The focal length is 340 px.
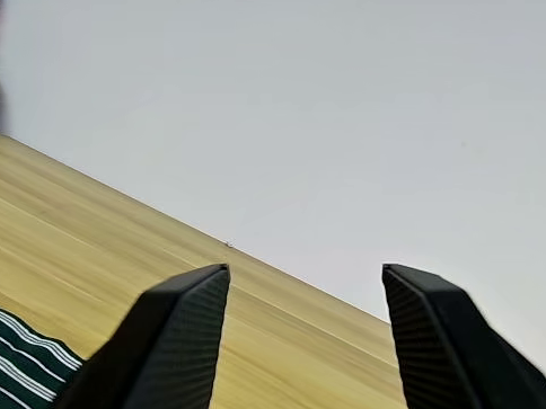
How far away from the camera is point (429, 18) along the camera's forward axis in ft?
2.157

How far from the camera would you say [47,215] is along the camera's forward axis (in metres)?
0.572

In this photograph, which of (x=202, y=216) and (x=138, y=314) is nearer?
(x=138, y=314)

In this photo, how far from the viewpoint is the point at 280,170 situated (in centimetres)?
76.0

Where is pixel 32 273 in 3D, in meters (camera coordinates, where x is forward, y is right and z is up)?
(0.397, -0.261, -0.077)

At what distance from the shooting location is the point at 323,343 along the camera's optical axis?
47.4cm

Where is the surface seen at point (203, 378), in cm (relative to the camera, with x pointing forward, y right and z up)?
(8.3, -1.7, -4.3)

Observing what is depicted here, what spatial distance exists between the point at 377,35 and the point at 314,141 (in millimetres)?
233

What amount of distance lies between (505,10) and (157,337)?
798 millimetres

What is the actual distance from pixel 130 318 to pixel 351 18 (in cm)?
76.7

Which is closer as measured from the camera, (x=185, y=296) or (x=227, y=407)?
(x=185, y=296)

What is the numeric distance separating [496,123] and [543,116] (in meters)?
0.076

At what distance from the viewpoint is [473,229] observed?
2.071 ft

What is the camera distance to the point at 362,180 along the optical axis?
70.1 cm

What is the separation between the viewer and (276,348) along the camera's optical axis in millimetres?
415

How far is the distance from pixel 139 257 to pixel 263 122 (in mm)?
392

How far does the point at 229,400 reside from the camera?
300mm

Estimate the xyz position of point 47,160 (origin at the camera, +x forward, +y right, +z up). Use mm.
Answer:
(920, -548, 103)

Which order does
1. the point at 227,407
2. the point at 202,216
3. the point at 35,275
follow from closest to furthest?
the point at 227,407 → the point at 35,275 → the point at 202,216

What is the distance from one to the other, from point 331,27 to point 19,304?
686mm

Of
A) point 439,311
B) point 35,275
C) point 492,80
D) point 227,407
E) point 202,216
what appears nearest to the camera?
point 439,311

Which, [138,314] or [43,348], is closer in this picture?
[138,314]

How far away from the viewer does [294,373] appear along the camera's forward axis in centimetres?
37.5
